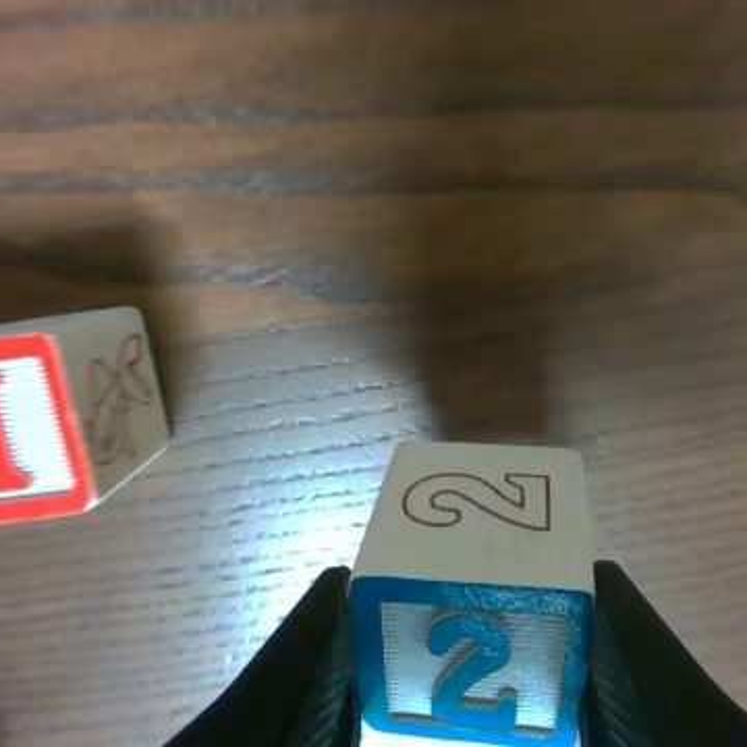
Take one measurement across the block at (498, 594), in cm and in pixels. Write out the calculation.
Actual size ≈ 2.9 cm
Endpoints: (351, 594), (592, 594)
Size in pixels = 592 − 351 = 241 px
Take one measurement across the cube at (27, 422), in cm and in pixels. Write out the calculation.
Actual size ≈ 3.1 cm
Endpoints: (4, 326), (51, 518)
Size in pixels = √((51 − 4)² + (518 − 326)²) = 198 px
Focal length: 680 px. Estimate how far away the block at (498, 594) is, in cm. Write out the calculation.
Depth = focal length × actual size ÷ size in pixels = 680 × 2.9 ÷ 241 = 8.2 cm
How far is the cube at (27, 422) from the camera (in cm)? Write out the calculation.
Depth = focal length × actual size ÷ size in pixels = 680 × 3.1 ÷ 198 = 10.6 cm
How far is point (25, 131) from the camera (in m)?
0.12
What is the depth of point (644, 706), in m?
0.06
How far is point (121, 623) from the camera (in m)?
0.15
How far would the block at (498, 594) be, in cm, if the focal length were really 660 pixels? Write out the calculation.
Depth = focal length × actual size ÷ size in pixels = 660 × 2.9 ÷ 241 = 7.9 cm
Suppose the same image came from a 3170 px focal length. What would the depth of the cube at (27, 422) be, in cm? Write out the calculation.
Depth = focal length × actual size ÷ size in pixels = 3170 × 3.1 ÷ 198 = 49.6 cm
